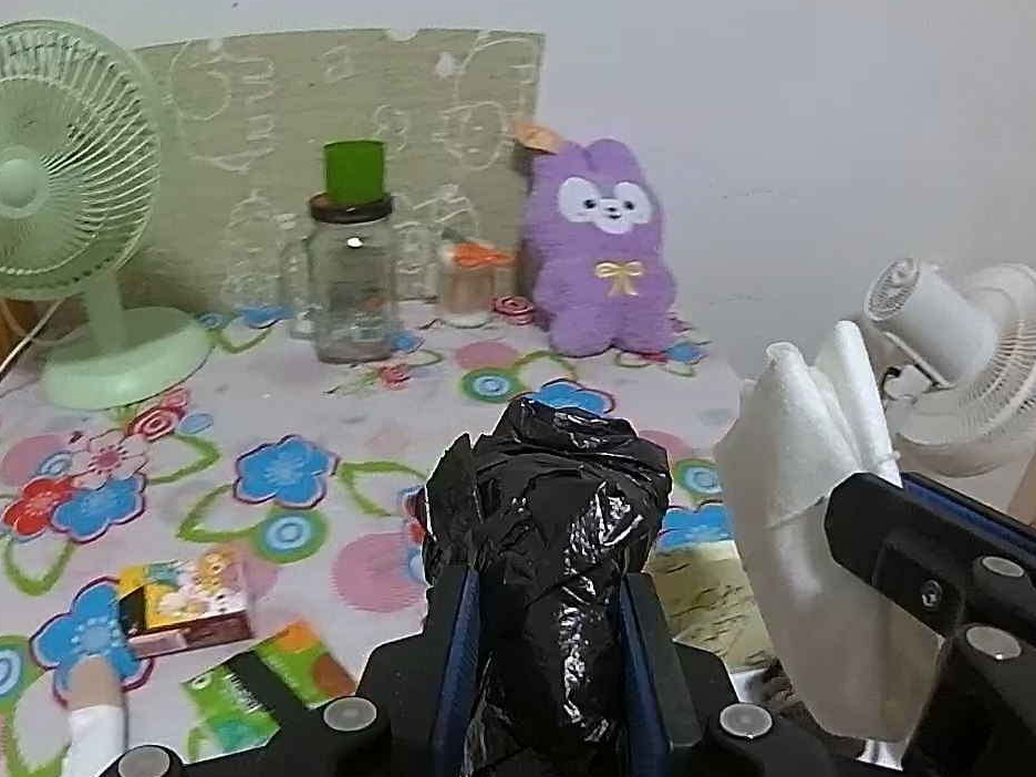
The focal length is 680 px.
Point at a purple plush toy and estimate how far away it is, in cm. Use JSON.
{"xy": [602, 290], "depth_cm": 60.2}
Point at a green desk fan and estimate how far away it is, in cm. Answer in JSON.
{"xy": [37, 130], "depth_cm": 33.5}
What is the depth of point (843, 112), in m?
0.71
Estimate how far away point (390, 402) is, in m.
0.53
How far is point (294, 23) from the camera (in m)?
0.54
